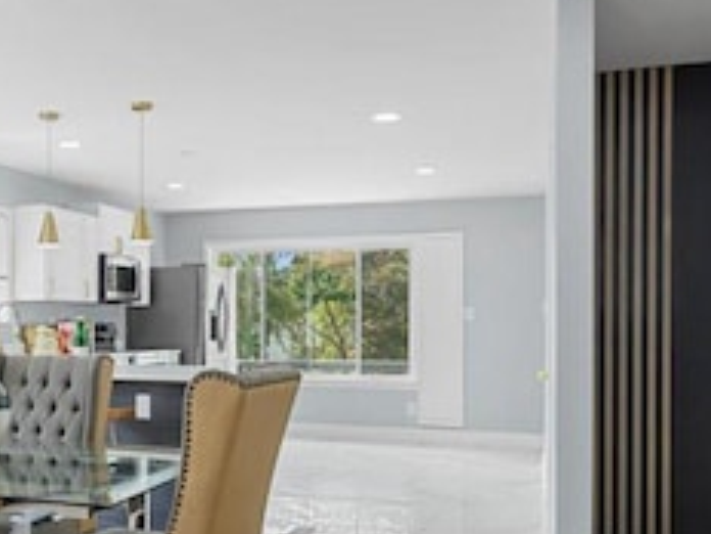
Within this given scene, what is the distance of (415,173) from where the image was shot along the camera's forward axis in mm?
7661

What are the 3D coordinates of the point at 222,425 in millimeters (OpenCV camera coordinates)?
(-354, 413, 2348)

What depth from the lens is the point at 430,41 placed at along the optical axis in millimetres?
4115

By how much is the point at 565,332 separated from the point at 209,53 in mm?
1922

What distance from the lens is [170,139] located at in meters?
5.98

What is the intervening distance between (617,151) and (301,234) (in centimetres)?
511

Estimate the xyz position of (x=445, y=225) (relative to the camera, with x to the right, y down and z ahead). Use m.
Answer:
(0.78, -0.38, 9.27)

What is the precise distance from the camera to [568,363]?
349cm

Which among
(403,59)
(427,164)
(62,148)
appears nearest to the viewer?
(403,59)

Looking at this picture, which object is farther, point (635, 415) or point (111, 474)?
point (635, 415)

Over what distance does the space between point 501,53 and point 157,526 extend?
277 cm

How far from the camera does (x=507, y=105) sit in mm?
5405

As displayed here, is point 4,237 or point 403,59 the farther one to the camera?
point 4,237

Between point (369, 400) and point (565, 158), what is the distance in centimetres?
604

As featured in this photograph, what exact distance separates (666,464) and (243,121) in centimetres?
289

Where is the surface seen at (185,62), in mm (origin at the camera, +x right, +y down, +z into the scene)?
(-805, -940, 4223)

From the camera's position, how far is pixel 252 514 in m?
2.72

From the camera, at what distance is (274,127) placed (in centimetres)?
573

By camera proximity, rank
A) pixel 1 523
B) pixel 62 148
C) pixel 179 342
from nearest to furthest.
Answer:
1. pixel 1 523
2. pixel 62 148
3. pixel 179 342

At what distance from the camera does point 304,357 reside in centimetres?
963

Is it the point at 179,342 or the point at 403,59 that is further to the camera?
the point at 179,342

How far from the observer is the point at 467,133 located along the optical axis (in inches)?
242

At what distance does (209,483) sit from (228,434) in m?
0.14
